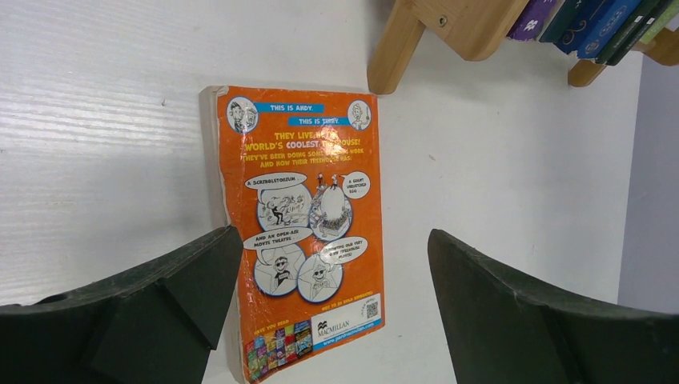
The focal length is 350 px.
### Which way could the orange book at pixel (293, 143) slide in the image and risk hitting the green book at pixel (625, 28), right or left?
Right

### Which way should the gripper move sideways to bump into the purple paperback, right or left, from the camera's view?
Right

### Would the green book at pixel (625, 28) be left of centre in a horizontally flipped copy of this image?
Yes

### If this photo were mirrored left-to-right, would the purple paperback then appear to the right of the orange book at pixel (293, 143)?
No

